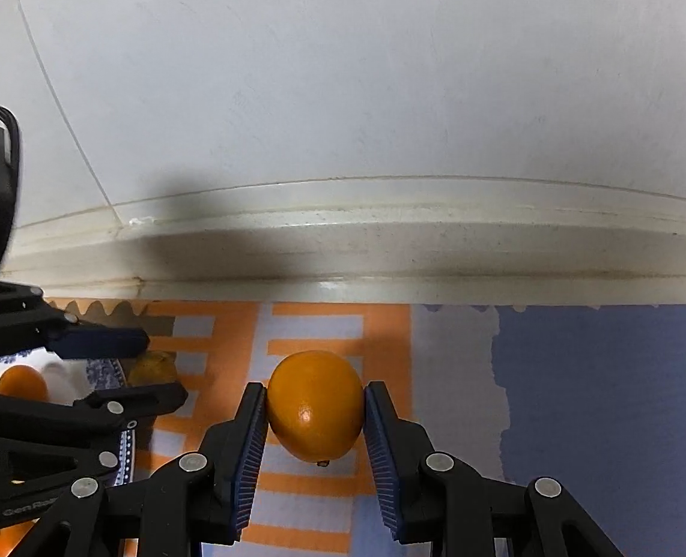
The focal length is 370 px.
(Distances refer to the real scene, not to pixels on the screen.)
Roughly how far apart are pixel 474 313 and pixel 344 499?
0.390ft

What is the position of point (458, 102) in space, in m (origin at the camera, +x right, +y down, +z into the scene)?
(0.056, -0.084, 0.157)

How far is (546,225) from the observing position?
189 mm

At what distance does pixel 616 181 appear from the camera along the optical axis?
0.573 ft

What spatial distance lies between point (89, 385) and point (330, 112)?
8.13 inches

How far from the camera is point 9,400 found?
0.272 ft

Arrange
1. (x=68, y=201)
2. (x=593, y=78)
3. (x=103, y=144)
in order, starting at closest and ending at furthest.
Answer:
1. (x=593, y=78)
2. (x=103, y=144)
3. (x=68, y=201)

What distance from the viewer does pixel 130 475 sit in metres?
0.14

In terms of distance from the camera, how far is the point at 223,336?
203 millimetres

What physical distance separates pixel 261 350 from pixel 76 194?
17.1 centimetres

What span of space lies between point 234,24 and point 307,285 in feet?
0.50

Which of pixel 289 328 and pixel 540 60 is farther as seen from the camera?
pixel 289 328

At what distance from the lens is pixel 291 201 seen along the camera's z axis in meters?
0.20

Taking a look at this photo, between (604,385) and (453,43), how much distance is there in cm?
18.7

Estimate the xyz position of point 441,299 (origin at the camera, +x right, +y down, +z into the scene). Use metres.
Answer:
(0.058, 0.012, 0.210)

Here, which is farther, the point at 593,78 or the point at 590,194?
the point at 590,194

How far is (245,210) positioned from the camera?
21.1cm

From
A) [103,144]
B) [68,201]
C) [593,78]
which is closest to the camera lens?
[593,78]

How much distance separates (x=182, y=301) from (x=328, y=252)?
98 millimetres

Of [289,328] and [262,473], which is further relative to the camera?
[289,328]

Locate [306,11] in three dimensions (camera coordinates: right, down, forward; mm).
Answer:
(-13, -114, 127)

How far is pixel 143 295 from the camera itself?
0.765ft

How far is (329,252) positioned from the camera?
8.54 inches
